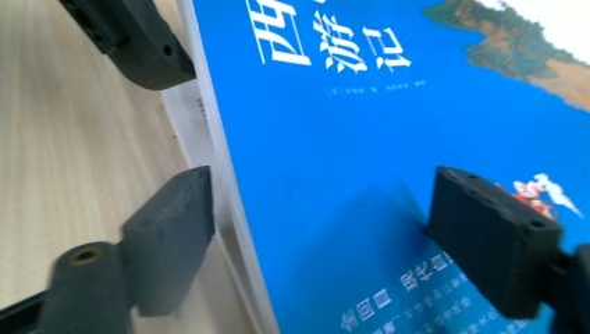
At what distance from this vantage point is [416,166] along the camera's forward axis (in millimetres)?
106

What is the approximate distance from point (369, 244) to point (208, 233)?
49 mm

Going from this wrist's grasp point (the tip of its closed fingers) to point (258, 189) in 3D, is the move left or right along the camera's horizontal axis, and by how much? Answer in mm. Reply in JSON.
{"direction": "left", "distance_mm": 19}

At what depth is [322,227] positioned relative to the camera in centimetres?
8.9

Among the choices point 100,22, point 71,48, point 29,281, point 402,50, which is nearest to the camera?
point 100,22

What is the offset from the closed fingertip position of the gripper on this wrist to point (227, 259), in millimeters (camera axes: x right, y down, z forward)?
(-35, 30, 7)

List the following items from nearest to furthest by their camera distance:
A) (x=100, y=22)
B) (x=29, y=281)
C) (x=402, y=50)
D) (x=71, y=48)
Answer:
(x=100, y=22) < (x=29, y=281) < (x=402, y=50) < (x=71, y=48)

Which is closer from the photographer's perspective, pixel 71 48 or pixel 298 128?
pixel 298 128

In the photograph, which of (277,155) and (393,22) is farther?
(393,22)

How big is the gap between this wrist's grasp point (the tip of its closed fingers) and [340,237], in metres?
0.027

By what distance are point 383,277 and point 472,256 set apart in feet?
0.085

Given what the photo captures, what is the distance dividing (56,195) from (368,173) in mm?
123

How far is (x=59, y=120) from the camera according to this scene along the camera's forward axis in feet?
0.460

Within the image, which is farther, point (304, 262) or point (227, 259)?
point (227, 259)

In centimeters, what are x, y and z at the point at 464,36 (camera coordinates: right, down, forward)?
(9.7, -7.4, 17.2)

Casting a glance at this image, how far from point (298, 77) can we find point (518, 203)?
70 millimetres

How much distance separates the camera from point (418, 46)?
0.149 m

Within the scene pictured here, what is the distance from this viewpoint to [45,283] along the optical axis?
0.342 feet

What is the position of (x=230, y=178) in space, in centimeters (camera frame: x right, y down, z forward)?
(-1.7, 0.3, 8.0)

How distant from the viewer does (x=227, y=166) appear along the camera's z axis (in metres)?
0.080

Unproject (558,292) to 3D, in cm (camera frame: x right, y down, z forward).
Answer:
(5.0, 2.4, 5.7)

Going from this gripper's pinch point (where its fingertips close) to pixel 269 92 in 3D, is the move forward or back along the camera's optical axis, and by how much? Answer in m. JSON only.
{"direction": "back", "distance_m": 0.022}

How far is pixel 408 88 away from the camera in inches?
5.20

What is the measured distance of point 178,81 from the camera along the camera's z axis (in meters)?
0.095

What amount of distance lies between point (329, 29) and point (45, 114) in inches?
5.33

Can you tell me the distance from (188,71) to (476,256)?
0.093 m

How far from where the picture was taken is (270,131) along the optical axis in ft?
0.288
